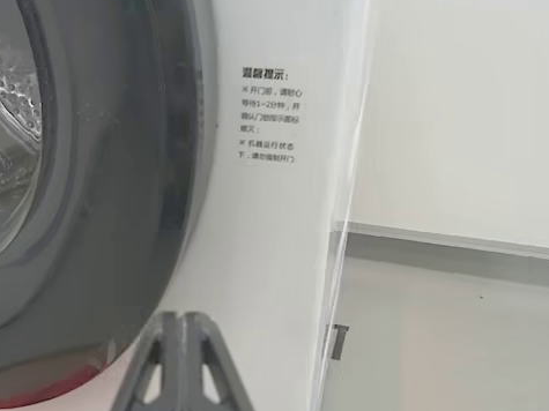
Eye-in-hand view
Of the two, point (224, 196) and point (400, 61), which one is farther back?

point (400, 61)

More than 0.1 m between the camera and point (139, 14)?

Yes

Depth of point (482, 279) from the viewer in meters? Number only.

0.959

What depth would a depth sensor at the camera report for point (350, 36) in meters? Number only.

0.260

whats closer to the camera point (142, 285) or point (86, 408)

point (142, 285)

